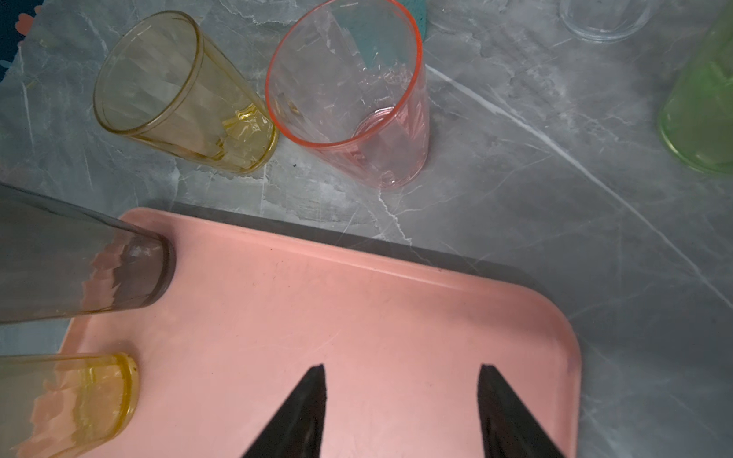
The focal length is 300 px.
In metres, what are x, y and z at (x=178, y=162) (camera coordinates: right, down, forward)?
(-0.179, -0.062, 0.306)

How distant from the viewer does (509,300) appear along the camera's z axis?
174 mm

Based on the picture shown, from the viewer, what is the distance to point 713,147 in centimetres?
13.2

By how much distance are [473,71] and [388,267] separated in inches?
6.06

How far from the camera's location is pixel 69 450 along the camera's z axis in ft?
0.737

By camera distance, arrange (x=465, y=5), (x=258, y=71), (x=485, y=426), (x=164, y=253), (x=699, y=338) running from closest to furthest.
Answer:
(x=485, y=426)
(x=699, y=338)
(x=465, y=5)
(x=164, y=253)
(x=258, y=71)

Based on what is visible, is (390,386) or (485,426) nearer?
(485,426)

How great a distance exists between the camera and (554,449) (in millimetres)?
62

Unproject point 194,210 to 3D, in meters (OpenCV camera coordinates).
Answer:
(-0.152, -0.017, 0.285)

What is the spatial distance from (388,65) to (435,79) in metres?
0.060

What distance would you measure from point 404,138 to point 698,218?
173mm

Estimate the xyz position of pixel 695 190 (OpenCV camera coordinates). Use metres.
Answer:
(0.192, -0.021, 0.153)

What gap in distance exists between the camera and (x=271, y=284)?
237mm

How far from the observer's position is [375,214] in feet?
0.727

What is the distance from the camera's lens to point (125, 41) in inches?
8.36

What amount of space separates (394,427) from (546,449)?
0.143m

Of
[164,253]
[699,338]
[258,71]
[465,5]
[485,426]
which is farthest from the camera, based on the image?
[258,71]

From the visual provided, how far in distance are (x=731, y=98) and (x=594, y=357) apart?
5.25 inches

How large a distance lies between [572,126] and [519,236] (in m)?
0.080

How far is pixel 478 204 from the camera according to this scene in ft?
0.643

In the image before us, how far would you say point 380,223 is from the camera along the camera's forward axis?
0.219 metres

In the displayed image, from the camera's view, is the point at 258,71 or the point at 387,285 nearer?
the point at 387,285

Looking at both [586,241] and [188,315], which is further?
[188,315]
